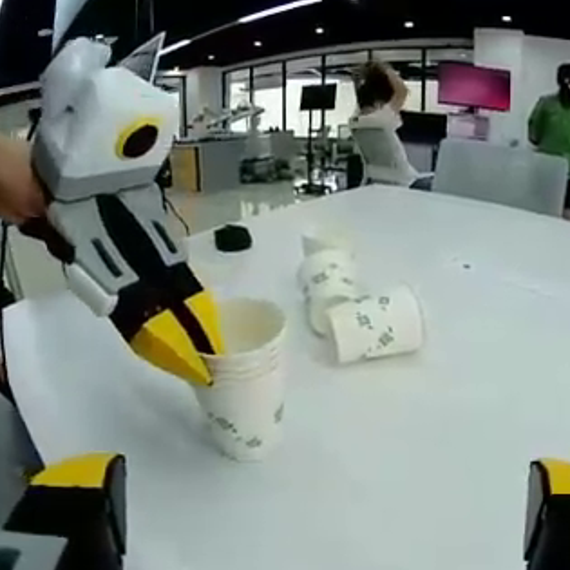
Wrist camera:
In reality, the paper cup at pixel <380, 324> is 57mm wide.
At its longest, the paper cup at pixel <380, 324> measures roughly 83mm.
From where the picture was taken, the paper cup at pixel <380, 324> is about 339mm away.
